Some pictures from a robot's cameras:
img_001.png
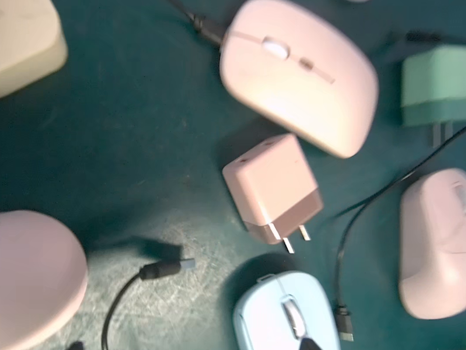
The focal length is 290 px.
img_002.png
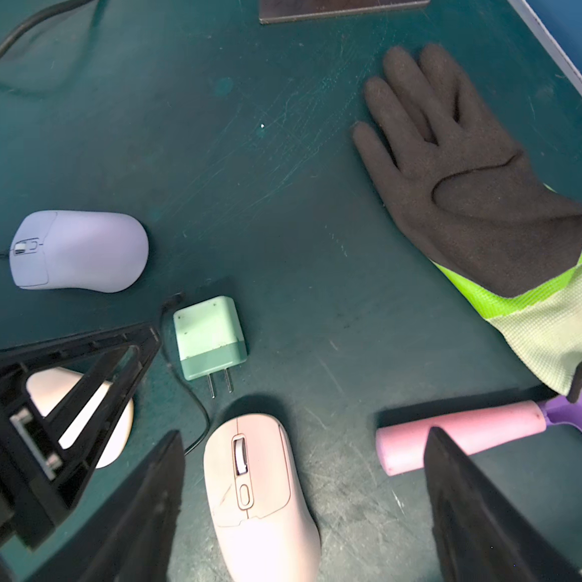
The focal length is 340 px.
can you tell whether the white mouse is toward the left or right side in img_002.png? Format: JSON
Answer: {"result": "left"}
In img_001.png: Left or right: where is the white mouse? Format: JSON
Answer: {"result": "right"}
